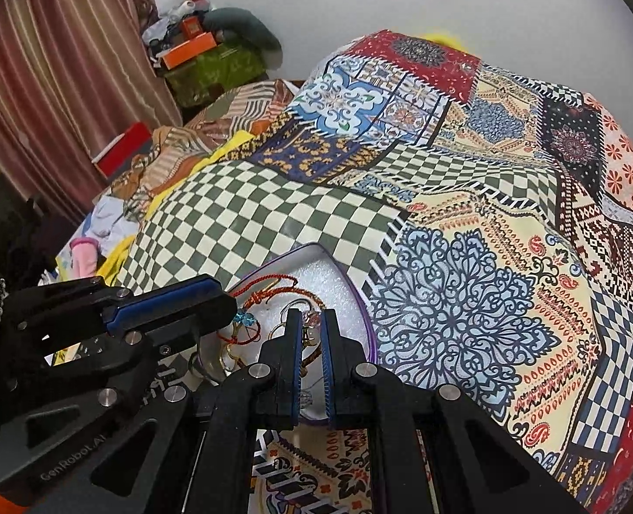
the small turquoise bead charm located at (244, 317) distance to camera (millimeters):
154
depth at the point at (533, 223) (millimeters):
162
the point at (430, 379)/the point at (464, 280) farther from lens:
point at (464, 280)
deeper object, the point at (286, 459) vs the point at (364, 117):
point at (364, 117)
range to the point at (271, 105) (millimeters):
776
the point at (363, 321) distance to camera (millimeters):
136
